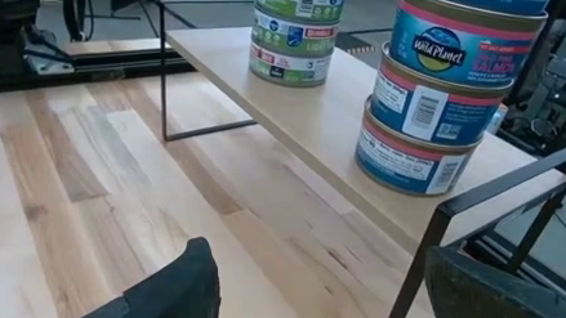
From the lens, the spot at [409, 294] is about 25.9 centimeters away.
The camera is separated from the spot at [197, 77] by 77.8 centimeters.
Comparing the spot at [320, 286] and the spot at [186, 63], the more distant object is the spot at [186, 63].
